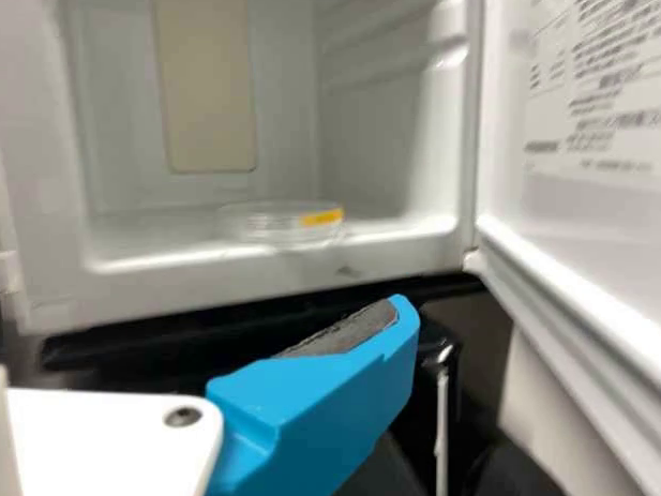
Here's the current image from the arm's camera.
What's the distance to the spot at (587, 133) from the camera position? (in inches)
9.6 inches.
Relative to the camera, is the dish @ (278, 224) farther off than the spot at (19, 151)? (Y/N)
Y.
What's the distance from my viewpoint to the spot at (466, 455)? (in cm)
36.5 centimetres.
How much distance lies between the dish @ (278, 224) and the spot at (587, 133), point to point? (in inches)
7.3 inches.
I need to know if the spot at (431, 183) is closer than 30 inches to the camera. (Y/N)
Y.
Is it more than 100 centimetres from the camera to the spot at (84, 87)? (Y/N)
N.
